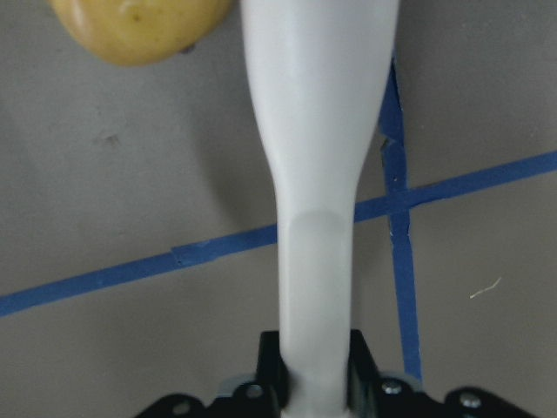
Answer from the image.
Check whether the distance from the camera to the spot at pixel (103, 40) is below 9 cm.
No.

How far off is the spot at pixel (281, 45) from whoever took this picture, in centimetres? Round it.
Depth: 11 cm.

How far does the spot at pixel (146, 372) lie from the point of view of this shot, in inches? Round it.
Approximately 8 in.

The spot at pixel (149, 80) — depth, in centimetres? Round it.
The camera is 15 cm from the spot at pixel (149, 80).

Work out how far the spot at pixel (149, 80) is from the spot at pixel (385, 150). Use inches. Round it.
Just about 4 in.

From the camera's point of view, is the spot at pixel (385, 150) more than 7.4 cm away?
Yes.

